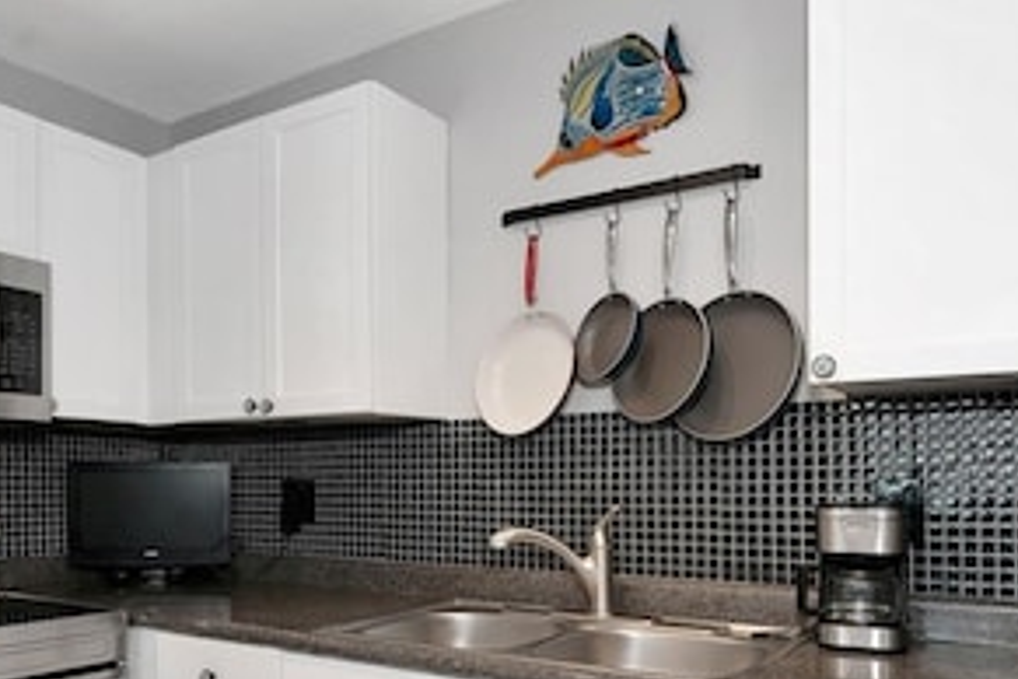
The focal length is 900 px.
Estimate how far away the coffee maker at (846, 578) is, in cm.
156.2
